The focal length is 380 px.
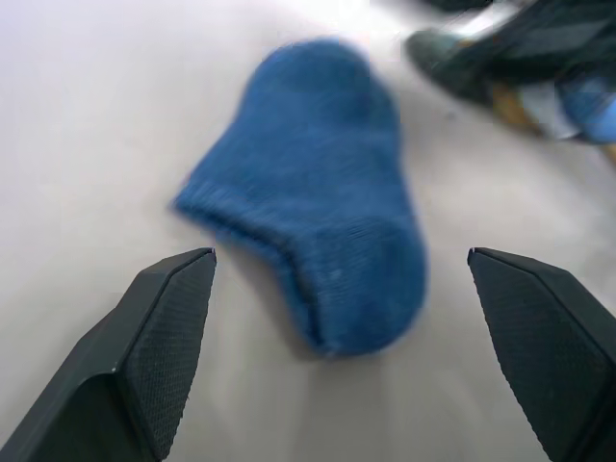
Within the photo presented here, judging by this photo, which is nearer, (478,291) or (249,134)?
(478,291)

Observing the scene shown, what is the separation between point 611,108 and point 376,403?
0.813 feet

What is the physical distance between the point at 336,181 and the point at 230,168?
0.129 feet

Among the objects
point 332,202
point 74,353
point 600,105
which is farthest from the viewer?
point 600,105

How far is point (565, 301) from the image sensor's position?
0.220 ft

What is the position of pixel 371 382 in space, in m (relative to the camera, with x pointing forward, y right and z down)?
(0.106, 0.018, 0.042)

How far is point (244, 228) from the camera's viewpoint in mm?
118

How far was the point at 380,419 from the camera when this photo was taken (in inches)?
3.96

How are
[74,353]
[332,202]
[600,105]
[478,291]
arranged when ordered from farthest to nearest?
[600,105] → [332,202] → [478,291] → [74,353]

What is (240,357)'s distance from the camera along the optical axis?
98mm

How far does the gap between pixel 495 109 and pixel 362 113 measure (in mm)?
121

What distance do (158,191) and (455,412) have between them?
0.11 meters

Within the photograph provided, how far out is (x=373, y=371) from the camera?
0.355ft

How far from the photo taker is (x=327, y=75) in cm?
17.7

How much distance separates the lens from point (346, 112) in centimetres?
17.4

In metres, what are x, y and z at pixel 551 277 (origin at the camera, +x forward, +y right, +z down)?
(0.074, 0.048, 0.009)

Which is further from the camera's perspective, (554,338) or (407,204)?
(407,204)

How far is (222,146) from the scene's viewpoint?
0.464 feet

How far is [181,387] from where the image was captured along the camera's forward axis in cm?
7.6

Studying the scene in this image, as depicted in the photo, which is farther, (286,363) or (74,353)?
(286,363)

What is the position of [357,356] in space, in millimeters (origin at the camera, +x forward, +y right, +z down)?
(110, 14, 36)

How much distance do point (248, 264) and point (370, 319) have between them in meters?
0.04
